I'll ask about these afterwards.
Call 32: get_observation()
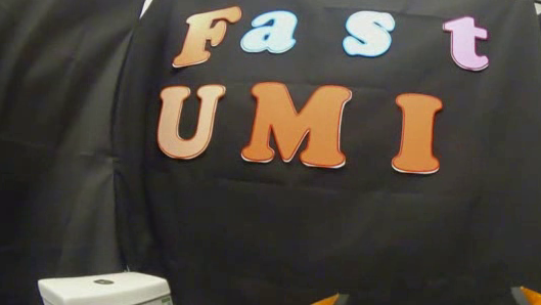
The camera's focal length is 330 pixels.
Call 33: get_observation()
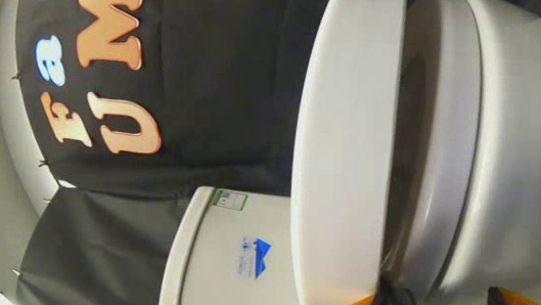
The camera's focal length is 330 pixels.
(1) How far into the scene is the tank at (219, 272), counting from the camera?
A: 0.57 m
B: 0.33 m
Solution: A
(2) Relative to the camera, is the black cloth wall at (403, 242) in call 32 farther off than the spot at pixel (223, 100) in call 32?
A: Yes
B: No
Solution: B
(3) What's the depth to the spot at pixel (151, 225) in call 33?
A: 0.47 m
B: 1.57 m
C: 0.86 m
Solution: B
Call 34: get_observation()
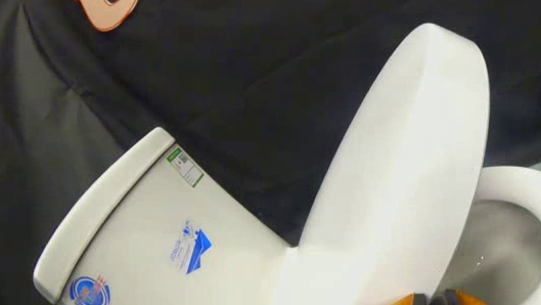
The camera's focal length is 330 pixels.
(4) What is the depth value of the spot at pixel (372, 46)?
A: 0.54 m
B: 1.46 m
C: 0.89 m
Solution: C
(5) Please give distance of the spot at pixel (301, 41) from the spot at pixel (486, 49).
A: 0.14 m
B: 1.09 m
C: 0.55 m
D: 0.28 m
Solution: C
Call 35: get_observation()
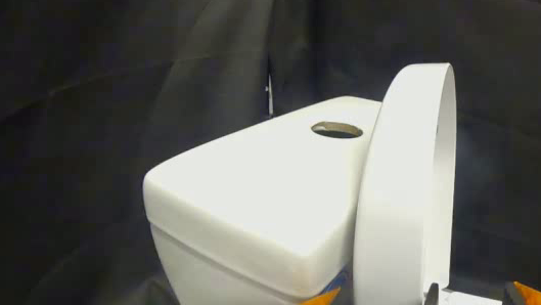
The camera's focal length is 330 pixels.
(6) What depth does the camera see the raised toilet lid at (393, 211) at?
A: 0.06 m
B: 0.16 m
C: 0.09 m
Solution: B
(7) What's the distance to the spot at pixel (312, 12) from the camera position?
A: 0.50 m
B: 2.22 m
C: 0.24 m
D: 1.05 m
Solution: D
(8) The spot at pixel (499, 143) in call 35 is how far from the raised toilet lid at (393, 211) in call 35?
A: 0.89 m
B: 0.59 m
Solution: A
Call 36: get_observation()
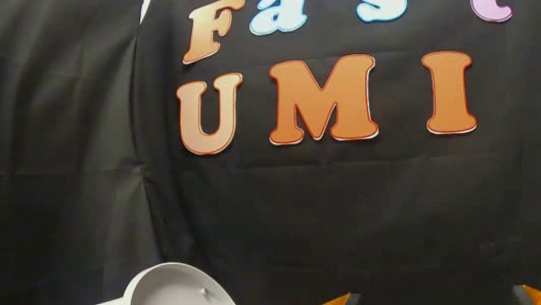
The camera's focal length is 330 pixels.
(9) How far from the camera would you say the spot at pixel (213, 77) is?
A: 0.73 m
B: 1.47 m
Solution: B
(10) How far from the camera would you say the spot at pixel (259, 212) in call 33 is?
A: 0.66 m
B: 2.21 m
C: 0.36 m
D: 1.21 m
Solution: A
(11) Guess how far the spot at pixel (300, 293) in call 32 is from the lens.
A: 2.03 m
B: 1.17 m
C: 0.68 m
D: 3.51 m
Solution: B
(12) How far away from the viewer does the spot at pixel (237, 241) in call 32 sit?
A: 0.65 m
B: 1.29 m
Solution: B
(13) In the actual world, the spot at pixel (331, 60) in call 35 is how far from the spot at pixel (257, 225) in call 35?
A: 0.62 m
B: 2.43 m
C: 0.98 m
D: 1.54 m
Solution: C
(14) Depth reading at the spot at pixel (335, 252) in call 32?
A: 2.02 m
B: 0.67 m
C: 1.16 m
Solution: C
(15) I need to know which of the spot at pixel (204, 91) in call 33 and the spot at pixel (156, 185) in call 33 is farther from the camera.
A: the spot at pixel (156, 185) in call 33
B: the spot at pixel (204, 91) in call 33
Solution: A
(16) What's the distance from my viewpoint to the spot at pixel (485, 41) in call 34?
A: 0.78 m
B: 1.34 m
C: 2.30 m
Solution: A
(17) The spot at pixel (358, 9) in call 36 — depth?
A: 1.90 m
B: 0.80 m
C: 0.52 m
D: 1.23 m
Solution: D
